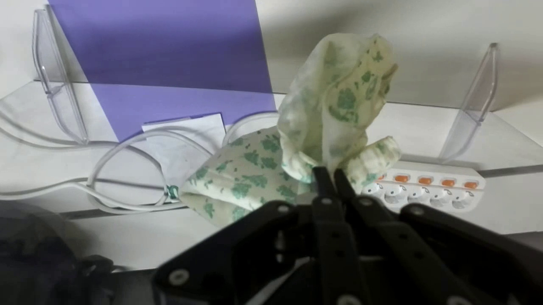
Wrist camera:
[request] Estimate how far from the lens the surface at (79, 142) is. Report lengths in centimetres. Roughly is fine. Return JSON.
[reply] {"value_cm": 49}
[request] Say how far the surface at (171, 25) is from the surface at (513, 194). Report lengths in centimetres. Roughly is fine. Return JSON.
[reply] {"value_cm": 67}
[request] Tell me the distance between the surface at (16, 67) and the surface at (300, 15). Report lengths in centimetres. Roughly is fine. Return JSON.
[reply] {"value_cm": 40}
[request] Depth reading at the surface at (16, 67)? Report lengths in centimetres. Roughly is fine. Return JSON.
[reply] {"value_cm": 44}
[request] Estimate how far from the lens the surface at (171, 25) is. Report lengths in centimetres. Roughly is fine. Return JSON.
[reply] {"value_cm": 42}
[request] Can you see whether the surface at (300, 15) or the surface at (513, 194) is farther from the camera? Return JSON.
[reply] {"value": "surface at (513, 194)"}
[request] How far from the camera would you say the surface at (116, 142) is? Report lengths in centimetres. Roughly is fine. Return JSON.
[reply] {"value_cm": 50}
